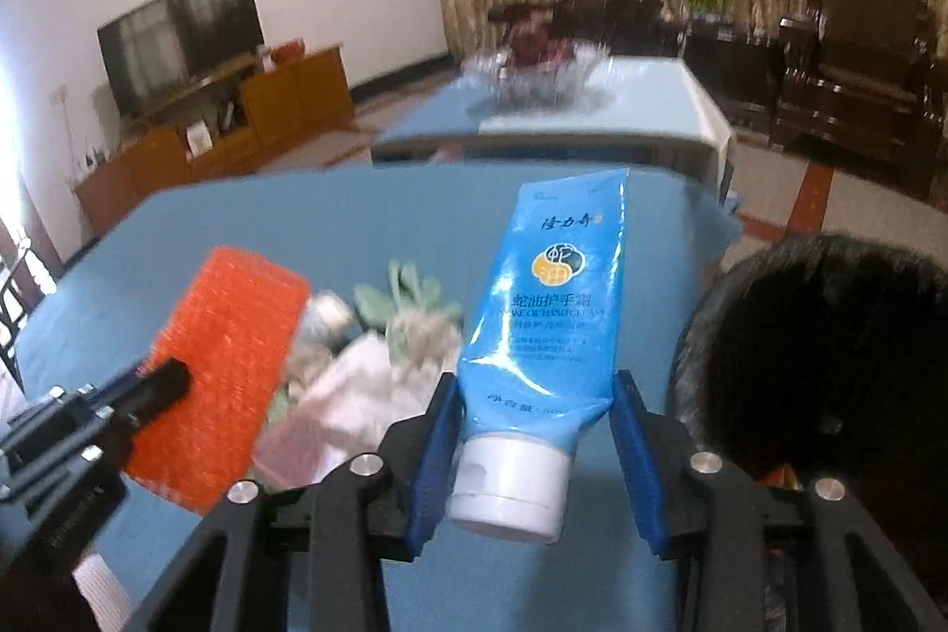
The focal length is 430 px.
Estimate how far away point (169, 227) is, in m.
0.585
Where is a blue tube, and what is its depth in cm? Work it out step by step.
Pixel: (536, 362)
Edges: (466, 345), (614, 359)
Span in the image = sqrt((614 - 466)^2 + (359 - 345)^2) = 149 px
True span: about 4.3 cm
Depth = focal length * true span / span in the image = 430 * 4.3 / 149 = 12.4 cm
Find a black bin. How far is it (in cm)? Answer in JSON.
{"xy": [836, 356], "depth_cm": 32.4}
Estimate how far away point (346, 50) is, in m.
2.893
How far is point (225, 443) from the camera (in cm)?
13.3
